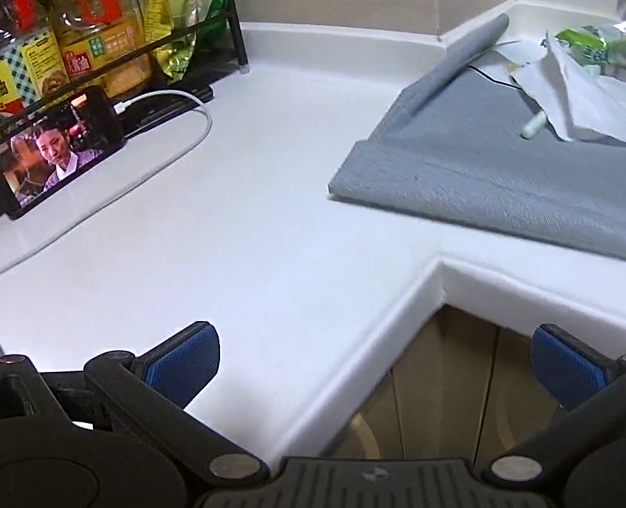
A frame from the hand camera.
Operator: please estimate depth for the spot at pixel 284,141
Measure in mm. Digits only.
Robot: 441
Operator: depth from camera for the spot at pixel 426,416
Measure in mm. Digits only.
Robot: 418
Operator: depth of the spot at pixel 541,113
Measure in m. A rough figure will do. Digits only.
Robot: 0.37
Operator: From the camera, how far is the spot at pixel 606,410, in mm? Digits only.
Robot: 71
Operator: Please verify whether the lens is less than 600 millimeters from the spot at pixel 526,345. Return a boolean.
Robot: True
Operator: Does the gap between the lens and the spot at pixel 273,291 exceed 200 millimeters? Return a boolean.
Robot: True
